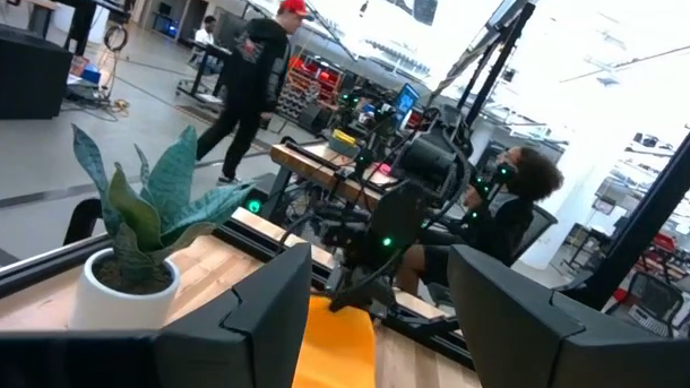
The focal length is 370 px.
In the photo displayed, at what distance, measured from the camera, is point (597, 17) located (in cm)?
372.3

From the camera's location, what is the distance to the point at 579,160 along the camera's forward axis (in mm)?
4199

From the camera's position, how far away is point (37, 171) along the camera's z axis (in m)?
2.217

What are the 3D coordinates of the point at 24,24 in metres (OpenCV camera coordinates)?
(-2.580, -1.365, 3.004)

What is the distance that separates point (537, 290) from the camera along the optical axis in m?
0.074

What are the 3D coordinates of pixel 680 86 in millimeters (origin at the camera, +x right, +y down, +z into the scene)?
(3447, -1104, 3664)

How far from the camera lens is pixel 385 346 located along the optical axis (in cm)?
61.6

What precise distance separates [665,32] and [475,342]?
4.949m

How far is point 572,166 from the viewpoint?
4.238 metres

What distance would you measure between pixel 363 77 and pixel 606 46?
2695mm

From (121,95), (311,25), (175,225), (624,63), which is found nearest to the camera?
(175,225)

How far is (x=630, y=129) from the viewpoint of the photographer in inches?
156.38

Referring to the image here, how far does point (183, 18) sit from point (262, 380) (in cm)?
575.8

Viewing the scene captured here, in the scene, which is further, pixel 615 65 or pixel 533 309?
pixel 615 65

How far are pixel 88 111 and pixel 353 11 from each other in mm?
3190

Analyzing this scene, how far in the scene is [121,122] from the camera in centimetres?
358.3

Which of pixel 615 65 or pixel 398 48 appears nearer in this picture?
pixel 615 65

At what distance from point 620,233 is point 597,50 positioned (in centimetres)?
430.2

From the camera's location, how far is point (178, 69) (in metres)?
5.027

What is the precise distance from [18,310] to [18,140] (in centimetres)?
276.2

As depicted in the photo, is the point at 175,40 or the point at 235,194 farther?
the point at 175,40

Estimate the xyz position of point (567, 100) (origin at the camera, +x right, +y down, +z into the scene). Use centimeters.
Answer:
(257.5, -108.7, 416.9)

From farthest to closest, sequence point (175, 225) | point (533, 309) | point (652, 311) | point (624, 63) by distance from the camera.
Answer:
1. point (624, 63)
2. point (652, 311)
3. point (175, 225)
4. point (533, 309)
